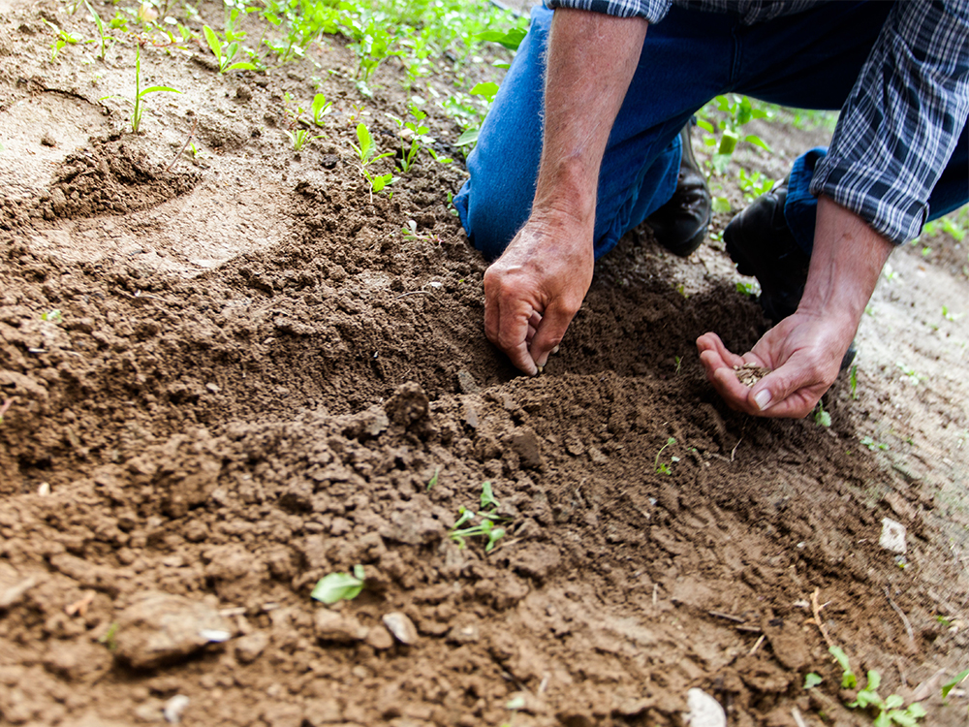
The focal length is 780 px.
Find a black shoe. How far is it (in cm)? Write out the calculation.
Pixel: (772, 257)
Opposite edges: (749, 206), (842, 369)
Apparent span = sqrt((842 - 749)^2 + (369 - 206)^2) = 188 px
Real span ≈ 26.0 cm
Depth = focal length * real span / apparent span = 780 * 26.0 / 188 = 107.9 cm
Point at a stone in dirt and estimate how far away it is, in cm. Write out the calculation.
Pixel: (166, 629)
Opposite edges: (115, 638), (226, 620)
Apparent span = sqrt((226 - 115)^2 + (638 - 620)^2) = 112 px
Real span ≈ 7.9 cm
Depth = focal length * real span / apparent span = 780 * 7.9 / 112 = 55.0 cm
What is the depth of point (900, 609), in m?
0.752
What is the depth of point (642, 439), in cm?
80.5
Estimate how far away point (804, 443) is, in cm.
89.6
